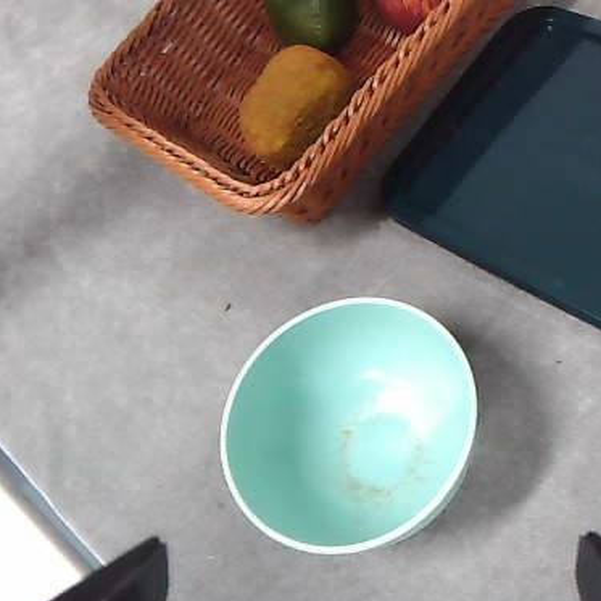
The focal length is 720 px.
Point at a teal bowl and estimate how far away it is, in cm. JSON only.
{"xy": [350, 414], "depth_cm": 37.3}
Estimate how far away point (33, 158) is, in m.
0.544
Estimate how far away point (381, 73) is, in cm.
38.5
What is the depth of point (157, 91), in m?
0.478
